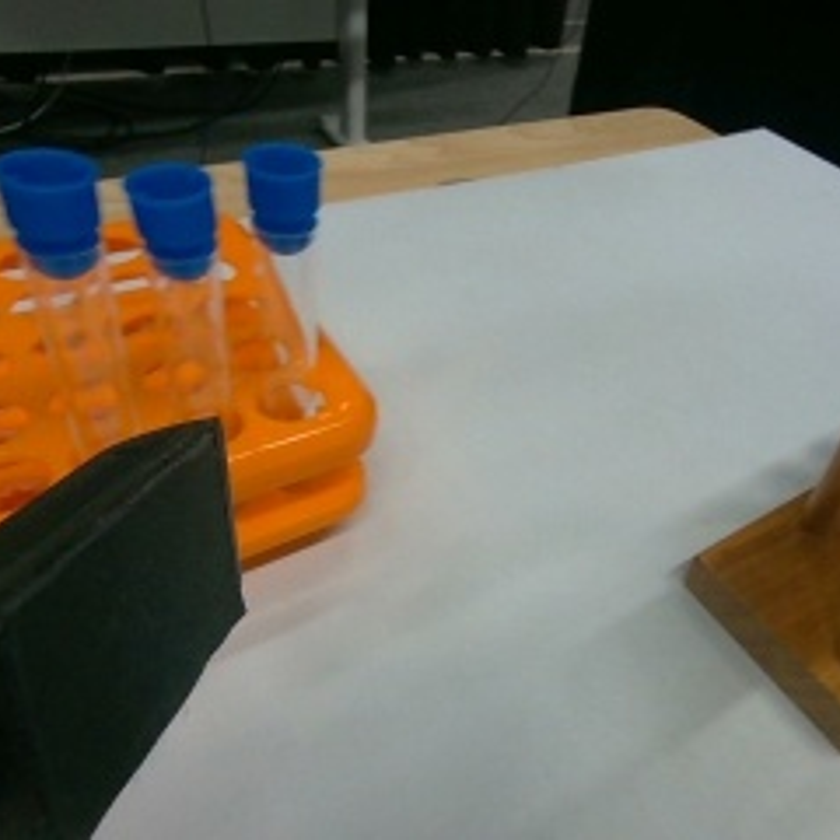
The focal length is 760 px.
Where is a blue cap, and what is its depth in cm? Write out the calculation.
Position in the image: (166, 187)
Endpoints: (160, 165), (198, 278)
Apparent size = √((198 - 160)² + (278 - 165)²) = 119 px
Physical size ≈ 2.3 cm
Distance from the camera = focal length × physical size / apparent size = 760 × 2.3 / 119 = 14.7 cm
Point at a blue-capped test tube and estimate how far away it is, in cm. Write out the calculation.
Position in the image: (43, 176)
Endpoints: (32, 309), (109, 287)
Apparent size = √((109 - 32)² + (309 - 287)²) = 80 px
Physical size ≈ 1.5 cm
Distance from the camera = focal length × physical size / apparent size = 760 × 1.5 / 80 = 14.2 cm
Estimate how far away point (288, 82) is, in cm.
204.5
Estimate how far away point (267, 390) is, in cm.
20.1
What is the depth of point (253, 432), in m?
0.196
